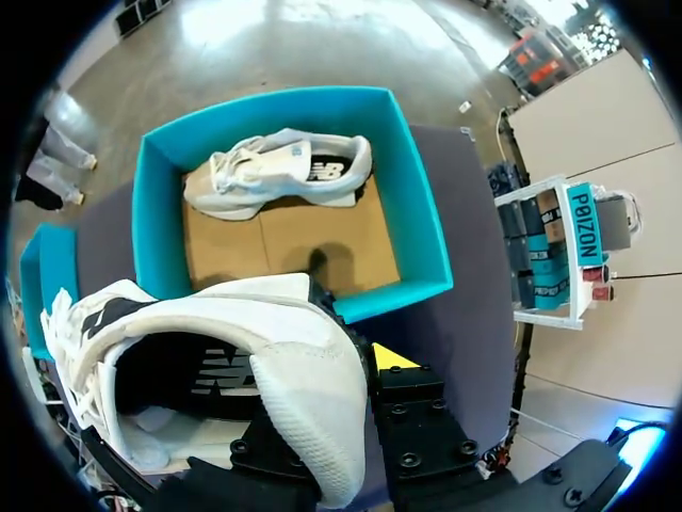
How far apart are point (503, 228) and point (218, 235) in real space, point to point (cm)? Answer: 147.9 cm.
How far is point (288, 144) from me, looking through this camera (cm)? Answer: 26.3 cm.
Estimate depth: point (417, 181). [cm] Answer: 27.1 cm.
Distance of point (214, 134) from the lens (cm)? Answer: 24.2 cm.
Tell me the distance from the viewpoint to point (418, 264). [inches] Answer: 12.6 in.
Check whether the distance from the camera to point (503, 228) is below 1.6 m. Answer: Yes.
